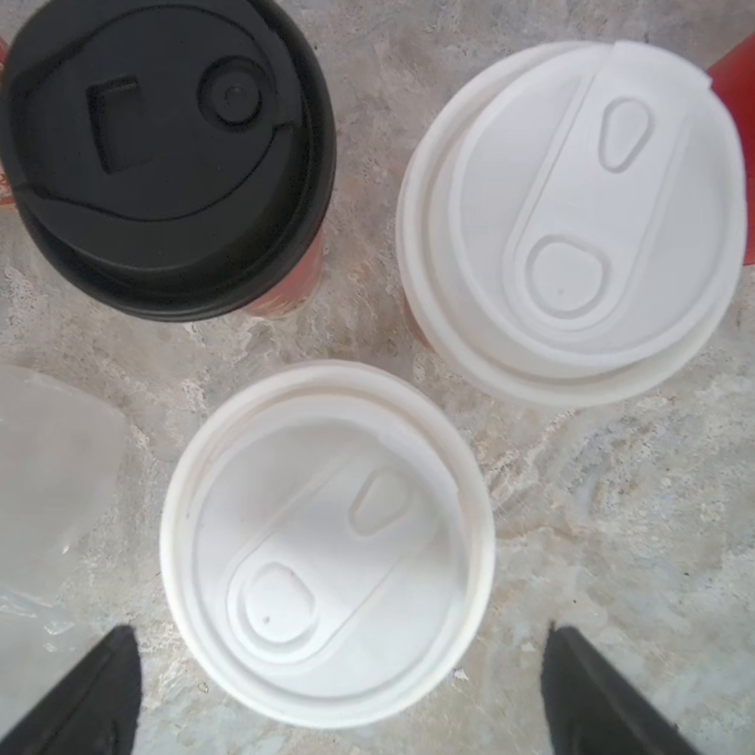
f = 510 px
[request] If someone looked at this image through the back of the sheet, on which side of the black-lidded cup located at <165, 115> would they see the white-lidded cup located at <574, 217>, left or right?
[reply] left
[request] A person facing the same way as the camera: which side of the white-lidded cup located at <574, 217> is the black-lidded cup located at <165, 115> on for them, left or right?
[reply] left
